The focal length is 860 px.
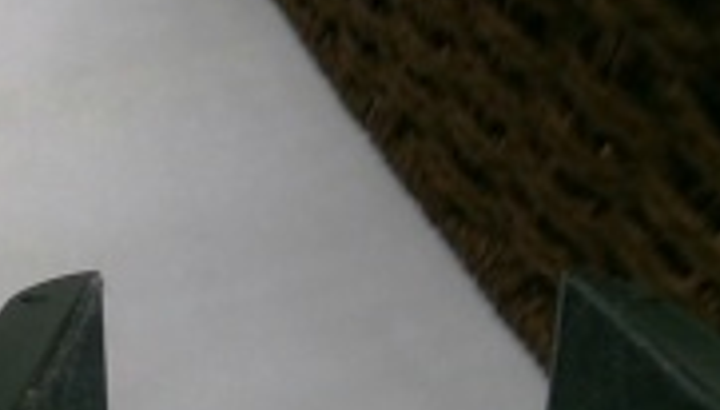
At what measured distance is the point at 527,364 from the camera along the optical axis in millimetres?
176

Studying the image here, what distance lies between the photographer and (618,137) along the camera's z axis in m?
0.15

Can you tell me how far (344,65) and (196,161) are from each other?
0.05 metres

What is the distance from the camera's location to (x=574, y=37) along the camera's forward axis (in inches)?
6.01

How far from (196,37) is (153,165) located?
0.05 metres

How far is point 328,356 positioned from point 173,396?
0.03 metres

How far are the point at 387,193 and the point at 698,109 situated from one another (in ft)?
0.27

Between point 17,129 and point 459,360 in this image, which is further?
point 17,129

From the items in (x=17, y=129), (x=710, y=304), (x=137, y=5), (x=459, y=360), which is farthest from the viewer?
(x=137, y=5)

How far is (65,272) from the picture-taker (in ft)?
0.57

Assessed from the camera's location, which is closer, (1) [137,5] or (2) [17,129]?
(2) [17,129]

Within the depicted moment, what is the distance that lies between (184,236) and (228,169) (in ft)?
0.08

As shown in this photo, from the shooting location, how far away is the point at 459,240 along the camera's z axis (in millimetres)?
191

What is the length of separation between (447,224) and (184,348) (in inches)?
2.54

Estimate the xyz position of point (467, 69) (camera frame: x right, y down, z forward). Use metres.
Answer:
(0.020, -0.026, 0.178)

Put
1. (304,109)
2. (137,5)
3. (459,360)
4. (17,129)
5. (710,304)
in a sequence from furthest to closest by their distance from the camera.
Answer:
(137,5), (304,109), (17,129), (459,360), (710,304)

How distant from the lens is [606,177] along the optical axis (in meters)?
0.15

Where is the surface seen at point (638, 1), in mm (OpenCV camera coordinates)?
(41, -30, 141)

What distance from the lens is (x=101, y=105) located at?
0.21m

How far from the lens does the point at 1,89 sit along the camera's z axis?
20.9 cm

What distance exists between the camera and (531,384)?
173 millimetres

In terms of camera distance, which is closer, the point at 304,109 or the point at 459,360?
the point at 459,360

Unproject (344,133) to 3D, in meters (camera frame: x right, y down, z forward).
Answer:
(-0.005, -0.017, 0.217)
